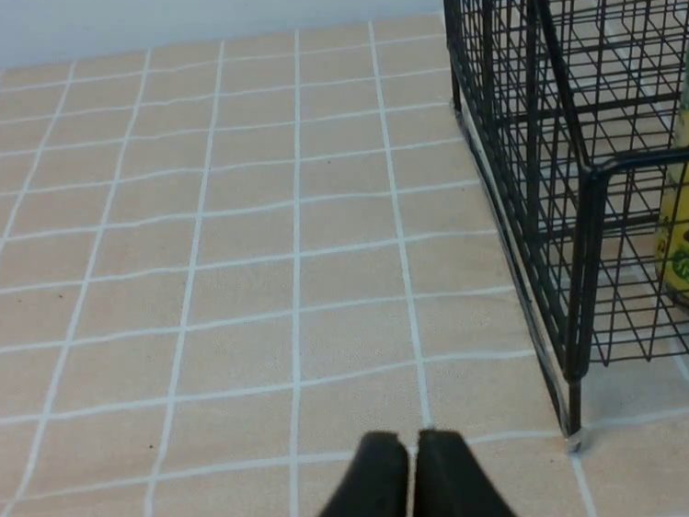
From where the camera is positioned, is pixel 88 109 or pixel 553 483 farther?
pixel 88 109

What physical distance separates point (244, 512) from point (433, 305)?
0.403 ft

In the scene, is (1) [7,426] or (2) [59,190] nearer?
(1) [7,426]

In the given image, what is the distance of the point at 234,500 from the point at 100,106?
0.324 m

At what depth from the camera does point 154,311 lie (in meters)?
0.380

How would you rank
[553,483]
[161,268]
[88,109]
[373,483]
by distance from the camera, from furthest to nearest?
[88,109], [161,268], [553,483], [373,483]

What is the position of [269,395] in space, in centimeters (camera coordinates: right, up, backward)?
(-3.0, -5.5, -33.1)

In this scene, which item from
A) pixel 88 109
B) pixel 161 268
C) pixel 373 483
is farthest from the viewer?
pixel 88 109

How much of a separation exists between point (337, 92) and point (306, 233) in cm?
13.9

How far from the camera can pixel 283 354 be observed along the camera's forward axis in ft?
1.145

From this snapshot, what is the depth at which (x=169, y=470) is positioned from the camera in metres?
0.309

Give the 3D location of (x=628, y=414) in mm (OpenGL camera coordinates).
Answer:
(105, -57, -299)

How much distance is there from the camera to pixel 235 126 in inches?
19.72

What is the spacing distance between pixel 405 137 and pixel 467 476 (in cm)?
38.3

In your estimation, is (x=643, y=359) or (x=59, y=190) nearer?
(x=643, y=359)

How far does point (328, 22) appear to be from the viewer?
597 mm

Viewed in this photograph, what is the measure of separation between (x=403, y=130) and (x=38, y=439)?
0.836 ft

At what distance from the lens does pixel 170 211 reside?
0.442 meters

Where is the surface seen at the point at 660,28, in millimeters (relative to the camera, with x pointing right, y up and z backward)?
(196, 142, -511)

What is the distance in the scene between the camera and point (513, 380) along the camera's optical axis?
321 mm

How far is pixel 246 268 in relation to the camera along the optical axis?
1.305 ft

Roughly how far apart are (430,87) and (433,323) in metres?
0.205

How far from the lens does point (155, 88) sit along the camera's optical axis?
0.548 metres
